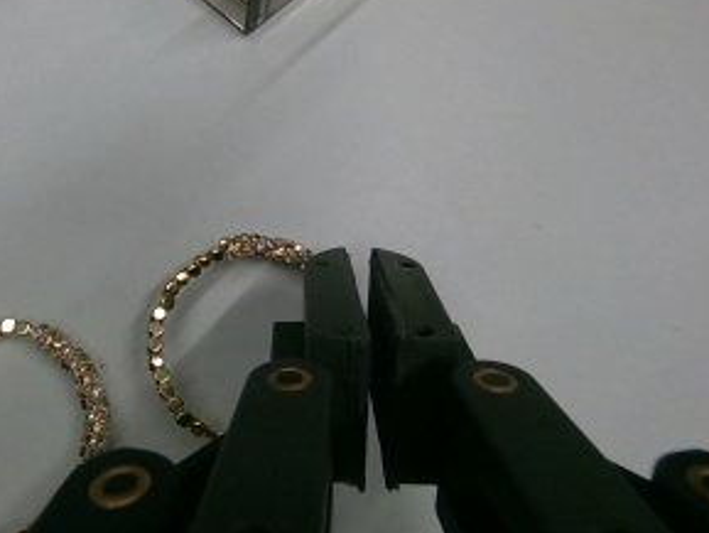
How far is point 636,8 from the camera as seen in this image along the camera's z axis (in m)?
0.17

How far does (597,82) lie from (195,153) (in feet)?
0.38

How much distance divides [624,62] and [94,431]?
172mm

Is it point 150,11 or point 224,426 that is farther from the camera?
point 150,11

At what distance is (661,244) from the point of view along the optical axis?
14.5 centimetres

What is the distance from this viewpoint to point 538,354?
12.6cm

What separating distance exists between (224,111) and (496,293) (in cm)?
7.8

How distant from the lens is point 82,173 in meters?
0.11

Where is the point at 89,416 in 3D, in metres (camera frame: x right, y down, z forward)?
(-0.051, 0.029, 0.098)

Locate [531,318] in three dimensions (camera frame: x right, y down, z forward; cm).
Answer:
(4.1, 1.2, 12.9)

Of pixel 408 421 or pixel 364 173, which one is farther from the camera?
pixel 364 173

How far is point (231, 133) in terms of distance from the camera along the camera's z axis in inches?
4.92

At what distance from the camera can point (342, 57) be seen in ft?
0.46

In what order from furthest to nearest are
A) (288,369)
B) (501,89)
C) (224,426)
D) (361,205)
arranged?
(501,89) > (361,205) > (224,426) > (288,369)

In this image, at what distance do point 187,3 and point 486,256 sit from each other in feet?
0.33

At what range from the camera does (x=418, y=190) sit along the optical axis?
13.2cm

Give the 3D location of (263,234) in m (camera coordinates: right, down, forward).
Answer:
(-0.021, -0.007, 0.119)

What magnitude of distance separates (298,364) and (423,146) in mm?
83

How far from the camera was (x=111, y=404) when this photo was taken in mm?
100

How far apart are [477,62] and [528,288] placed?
2.57 inches

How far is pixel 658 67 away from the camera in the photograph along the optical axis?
0.547ft

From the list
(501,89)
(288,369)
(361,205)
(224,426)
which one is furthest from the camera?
(501,89)

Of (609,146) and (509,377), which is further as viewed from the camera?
(609,146)
